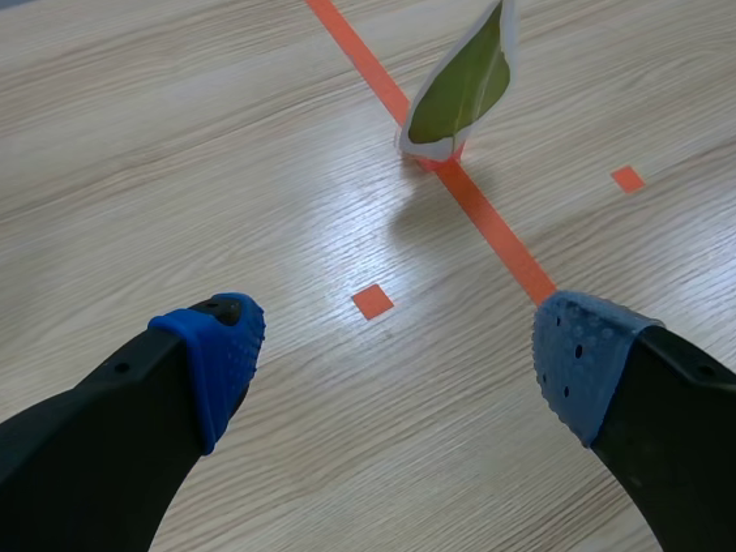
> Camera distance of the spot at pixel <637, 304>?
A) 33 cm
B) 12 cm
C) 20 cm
A
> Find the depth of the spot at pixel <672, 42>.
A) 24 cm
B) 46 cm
B
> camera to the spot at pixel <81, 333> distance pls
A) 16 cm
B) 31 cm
B
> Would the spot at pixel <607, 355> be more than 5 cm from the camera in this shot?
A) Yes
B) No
A
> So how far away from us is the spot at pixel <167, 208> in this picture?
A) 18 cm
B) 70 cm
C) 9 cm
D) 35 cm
D
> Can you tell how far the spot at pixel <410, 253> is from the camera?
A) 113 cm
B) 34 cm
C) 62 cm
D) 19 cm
B
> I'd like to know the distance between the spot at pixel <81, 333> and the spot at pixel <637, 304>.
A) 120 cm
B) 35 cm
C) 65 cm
B
